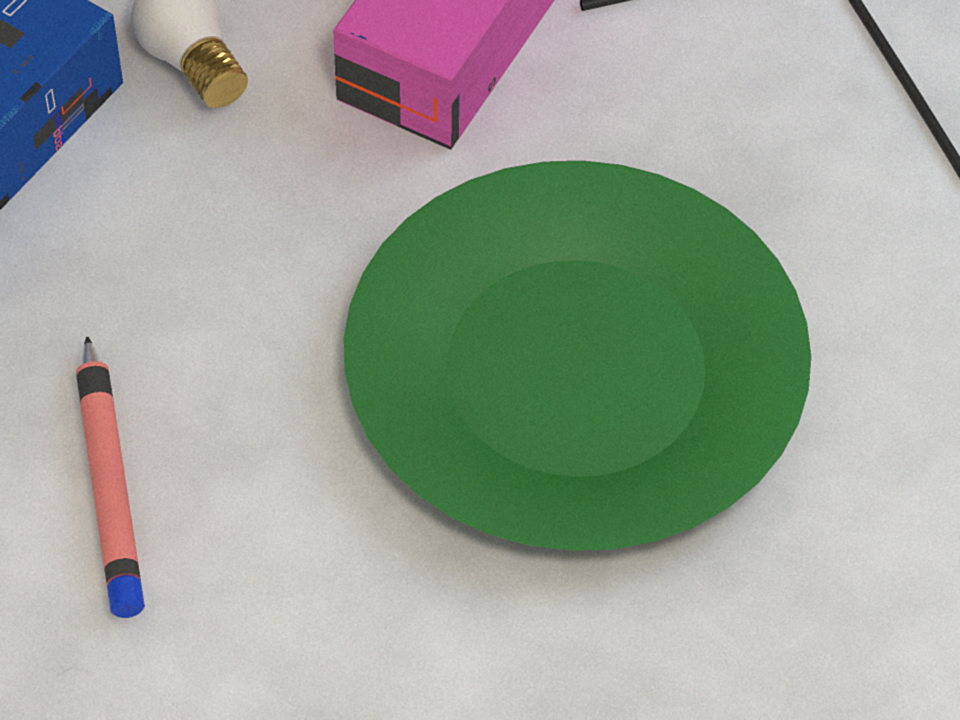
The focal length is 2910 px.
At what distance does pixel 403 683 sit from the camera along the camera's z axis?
845mm

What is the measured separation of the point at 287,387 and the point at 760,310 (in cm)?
14.9

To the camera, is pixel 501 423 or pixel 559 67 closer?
pixel 501 423

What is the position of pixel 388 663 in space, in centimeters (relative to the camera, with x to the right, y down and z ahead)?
(-2.7, 8.8, 84.8)

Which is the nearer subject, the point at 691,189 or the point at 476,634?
the point at 476,634

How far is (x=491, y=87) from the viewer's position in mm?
962

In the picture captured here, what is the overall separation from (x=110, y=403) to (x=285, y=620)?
9.0 centimetres

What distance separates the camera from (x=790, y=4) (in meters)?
0.988

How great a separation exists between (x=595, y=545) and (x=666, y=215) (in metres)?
0.124

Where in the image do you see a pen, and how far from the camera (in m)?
[109, 485], 0.869 m

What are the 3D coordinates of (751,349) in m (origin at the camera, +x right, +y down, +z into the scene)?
(0.084, -0.003, 0.897)

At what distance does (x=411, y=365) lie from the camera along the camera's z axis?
0.893 metres

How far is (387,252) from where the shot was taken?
0.911 m

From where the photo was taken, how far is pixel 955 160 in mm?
947

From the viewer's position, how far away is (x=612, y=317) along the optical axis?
911 mm

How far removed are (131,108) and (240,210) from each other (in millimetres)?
56

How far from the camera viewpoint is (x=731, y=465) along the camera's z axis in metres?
0.872
